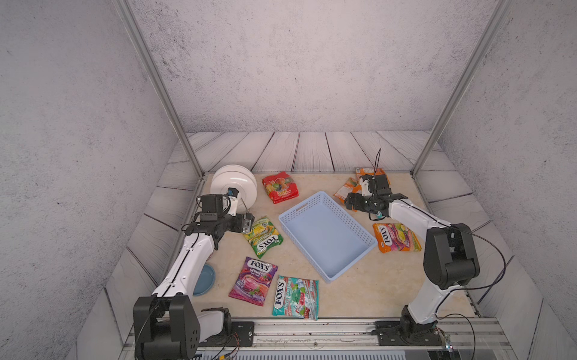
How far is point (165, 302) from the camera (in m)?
0.42
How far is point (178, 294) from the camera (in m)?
0.43
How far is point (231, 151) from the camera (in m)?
1.17
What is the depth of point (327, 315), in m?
0.79
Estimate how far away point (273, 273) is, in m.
0.87
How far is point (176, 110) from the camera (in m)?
0.99
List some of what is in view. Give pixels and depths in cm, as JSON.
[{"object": "aluminium front rail", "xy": [331, 335], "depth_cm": 75.5}]
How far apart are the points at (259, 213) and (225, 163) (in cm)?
35.9
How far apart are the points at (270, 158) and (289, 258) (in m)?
0.53
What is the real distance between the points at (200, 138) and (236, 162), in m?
0.21
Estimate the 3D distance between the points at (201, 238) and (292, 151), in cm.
71.2
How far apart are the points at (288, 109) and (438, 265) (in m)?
0.79
